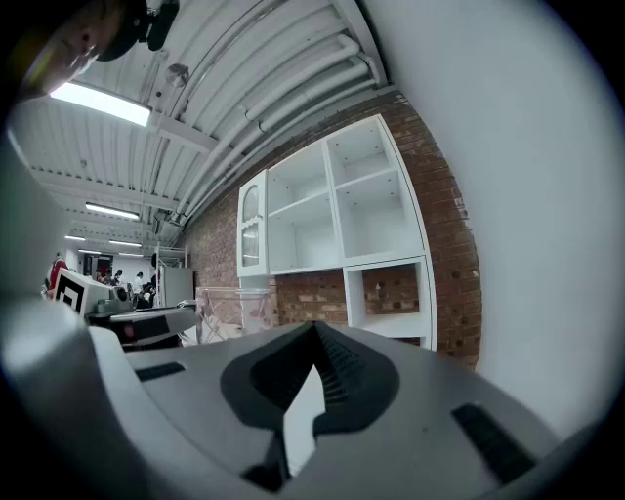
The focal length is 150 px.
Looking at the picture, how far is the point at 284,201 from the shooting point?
0.97 m

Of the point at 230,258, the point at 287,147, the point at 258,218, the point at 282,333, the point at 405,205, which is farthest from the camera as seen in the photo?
the point at 230,258

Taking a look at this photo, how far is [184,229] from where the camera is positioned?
10.539ft

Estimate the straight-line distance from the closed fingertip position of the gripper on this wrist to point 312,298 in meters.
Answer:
0.90

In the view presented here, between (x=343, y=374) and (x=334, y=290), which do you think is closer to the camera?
(x=343, y=374)

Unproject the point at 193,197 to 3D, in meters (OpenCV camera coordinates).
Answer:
(-2.286, -0.984, 2.254)

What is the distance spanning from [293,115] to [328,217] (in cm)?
106.2

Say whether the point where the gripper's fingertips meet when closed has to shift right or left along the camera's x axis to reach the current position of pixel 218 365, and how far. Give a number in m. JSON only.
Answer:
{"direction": "left", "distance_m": 0.031}

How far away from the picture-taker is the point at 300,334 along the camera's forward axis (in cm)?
9.4

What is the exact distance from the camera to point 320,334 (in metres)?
0.10

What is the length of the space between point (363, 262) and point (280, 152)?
56.51 inches

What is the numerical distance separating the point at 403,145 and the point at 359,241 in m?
0.69

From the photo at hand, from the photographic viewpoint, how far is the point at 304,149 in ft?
2.36

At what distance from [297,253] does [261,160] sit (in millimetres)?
1301

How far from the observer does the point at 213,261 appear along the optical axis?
1887mm

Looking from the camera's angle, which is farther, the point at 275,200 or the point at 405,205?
the point at 275,200

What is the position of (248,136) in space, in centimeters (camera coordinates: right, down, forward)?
(-63.6, -109.6, 114.8)

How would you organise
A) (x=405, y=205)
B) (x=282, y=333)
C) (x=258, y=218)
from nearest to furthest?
(x=282, y=333) → (x=405, y=205) → (x=258, y=218)

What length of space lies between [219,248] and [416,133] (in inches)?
93.20

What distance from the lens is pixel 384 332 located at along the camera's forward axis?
1.481 ft

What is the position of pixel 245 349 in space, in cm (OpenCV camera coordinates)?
(-3.5, 5.1, 6.3)

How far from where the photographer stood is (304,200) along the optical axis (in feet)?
2.23

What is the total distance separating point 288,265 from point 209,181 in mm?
1787

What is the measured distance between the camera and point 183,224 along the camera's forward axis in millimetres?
2670

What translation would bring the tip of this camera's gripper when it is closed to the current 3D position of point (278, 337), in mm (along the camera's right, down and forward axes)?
(-16, 3, -22)

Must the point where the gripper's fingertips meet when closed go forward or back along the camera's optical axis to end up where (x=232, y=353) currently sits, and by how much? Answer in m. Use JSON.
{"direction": "back", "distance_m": 0.050}

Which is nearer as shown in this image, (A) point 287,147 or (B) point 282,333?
(B) point 282,333
